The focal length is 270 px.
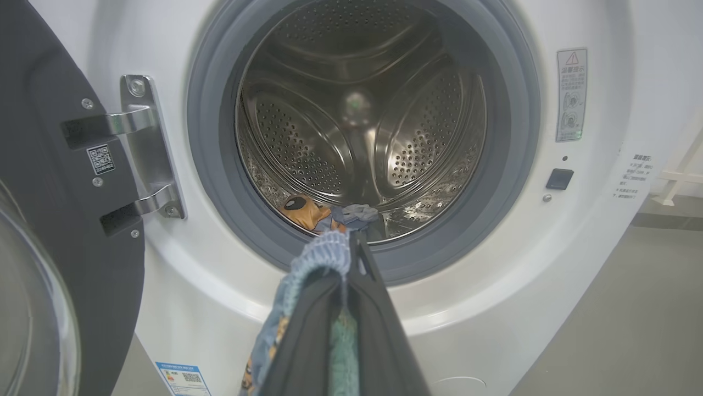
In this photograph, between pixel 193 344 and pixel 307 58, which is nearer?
pixel 193 344

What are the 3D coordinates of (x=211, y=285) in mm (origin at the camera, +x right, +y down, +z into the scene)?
(-171, 118, 334)

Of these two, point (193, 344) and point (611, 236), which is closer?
point (611, 236)

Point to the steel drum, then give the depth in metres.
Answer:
[356,120], 0.609 metres

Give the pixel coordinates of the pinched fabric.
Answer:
(321, 256)

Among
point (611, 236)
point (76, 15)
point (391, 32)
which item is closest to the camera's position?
point (76, 15)

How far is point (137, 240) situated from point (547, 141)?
41.1 cm

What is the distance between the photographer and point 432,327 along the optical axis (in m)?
0.350

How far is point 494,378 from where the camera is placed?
1.260ft

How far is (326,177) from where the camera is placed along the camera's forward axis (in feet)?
2.286

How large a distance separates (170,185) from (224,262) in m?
0.112

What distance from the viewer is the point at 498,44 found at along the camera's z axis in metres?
0.220

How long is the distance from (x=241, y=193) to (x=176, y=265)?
116 millimetres

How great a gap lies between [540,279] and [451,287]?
104mm

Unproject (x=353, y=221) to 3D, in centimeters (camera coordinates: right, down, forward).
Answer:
(1.0, 6.2, 53.8)

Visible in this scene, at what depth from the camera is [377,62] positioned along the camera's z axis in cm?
54.9

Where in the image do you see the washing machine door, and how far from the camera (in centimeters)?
(49, 219), 18.0 centimeters

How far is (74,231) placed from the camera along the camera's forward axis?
197 millimetres

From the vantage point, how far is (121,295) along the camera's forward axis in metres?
0.238

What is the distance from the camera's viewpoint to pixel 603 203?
267 millimetres
